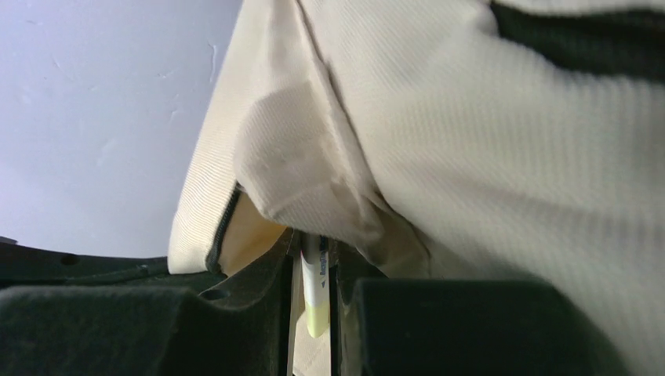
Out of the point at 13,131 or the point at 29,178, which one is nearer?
the point at 13,131

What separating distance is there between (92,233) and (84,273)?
541mm

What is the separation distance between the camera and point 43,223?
1.913ft

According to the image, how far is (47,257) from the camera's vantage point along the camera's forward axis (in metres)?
0.180

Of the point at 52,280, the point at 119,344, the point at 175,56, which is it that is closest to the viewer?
the point at 119,344

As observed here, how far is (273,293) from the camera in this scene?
0.076 metres

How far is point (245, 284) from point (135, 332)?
5.0 cm

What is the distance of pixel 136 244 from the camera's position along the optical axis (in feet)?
2.181

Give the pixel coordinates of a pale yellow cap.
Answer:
(314,301)

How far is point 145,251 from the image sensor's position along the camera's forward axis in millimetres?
681

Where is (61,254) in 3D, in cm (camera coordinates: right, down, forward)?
(-14.9, 3.5, 18.5)

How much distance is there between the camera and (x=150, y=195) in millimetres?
605

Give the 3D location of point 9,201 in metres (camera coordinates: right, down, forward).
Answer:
(-0.521, 0.016, 0.542)

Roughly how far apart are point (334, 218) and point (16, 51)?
536 mm

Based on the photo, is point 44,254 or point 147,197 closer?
point 44,254

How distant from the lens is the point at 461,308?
3.3 cm

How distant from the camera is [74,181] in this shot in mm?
550

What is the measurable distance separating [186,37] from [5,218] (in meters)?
0.440
